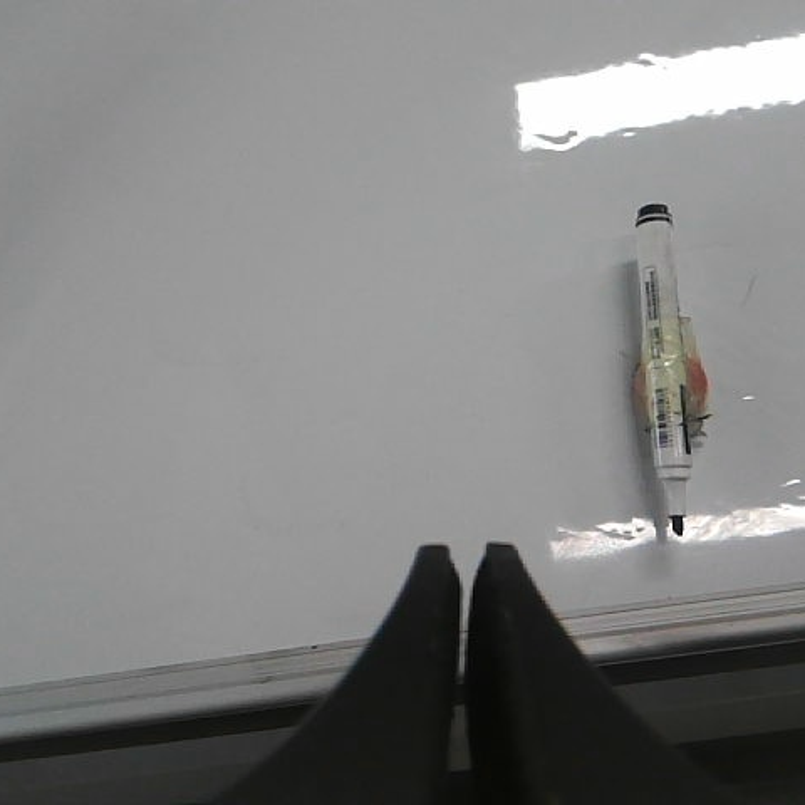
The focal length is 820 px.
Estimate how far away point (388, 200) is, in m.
0.39
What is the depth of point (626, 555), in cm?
33.4
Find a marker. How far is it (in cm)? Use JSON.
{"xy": [663, 361], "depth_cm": 33.1}
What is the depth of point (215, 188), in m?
0.40
